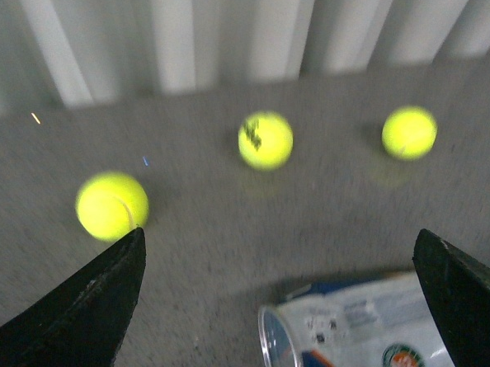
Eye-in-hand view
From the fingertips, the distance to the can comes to 19.5 cm.
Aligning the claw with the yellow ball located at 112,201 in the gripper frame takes 13.3 cm left and 10.5 cm down.
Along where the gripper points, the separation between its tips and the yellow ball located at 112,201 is 17.4 cm.
